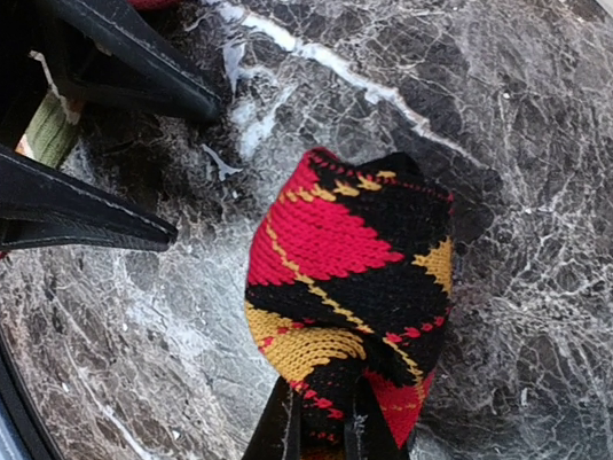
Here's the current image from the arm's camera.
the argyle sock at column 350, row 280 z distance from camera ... 3 in
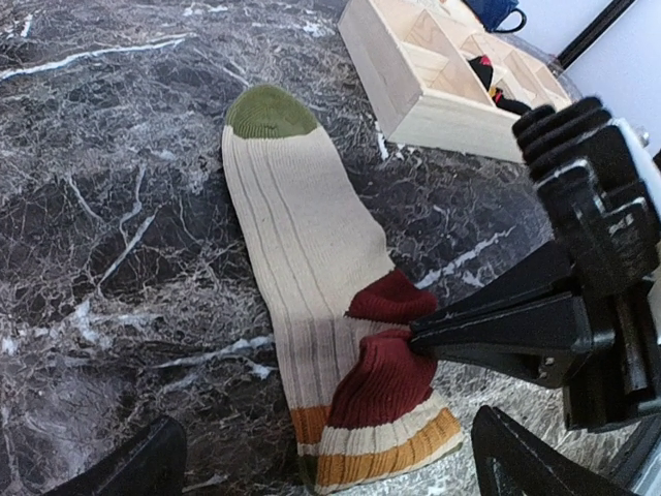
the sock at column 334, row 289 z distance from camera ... 7 in
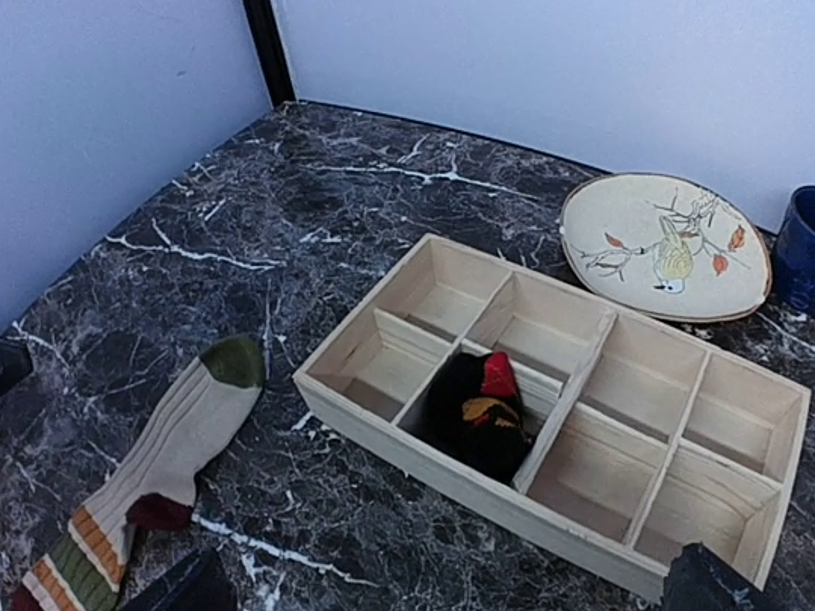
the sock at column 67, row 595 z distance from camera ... 11 in
